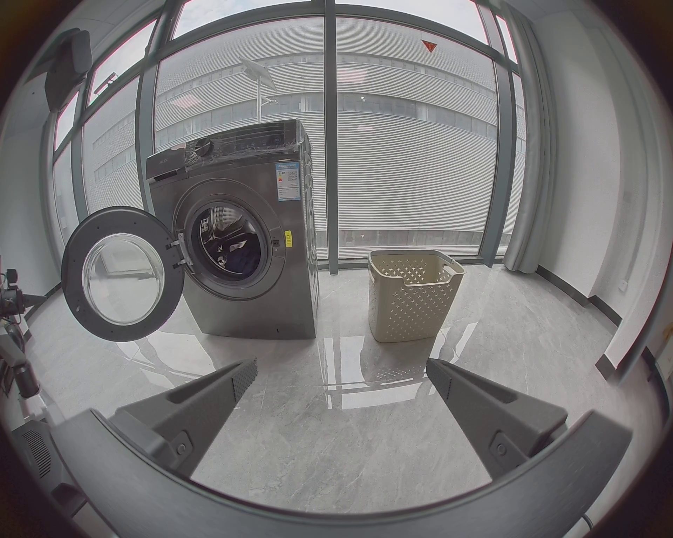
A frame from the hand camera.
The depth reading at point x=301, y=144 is 456 mm.
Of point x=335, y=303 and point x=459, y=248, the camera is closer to point x=335, y=303.
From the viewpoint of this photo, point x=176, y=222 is 516 mm away.
